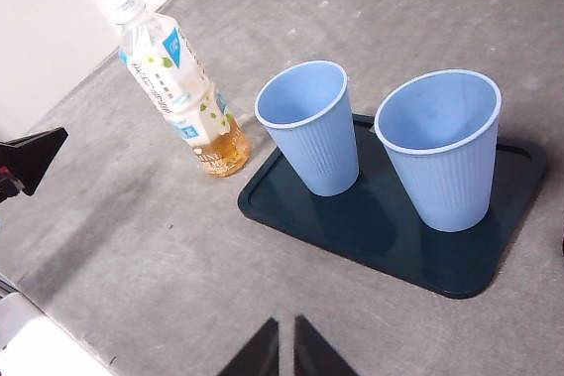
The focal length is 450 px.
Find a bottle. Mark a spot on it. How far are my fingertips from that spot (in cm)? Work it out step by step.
Where the fingertips would meet: pixel (288, 332), depth ≈ 12.3 cm
Bottle: pixel (156, 53), depth ≈ 40.0 cm
Forward = object depth - fingertip depth = 40.0 - 12.3 = 27.7 cm
Right of the fingertips ≈ -11.5 cm
Down from the fingertips ≈ -18.3 cm
Distance = √(forward² + right² + down²) = √(27.7² + (-11.5)² + (-18.3)²) = 35.1 cm
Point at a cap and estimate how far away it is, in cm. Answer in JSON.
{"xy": [123, 3], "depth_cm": 38.1}
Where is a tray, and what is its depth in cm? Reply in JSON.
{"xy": [370, 223], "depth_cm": 40.7}
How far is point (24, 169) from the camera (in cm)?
45.4
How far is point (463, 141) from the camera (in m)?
0.283
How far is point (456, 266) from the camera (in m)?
0.351
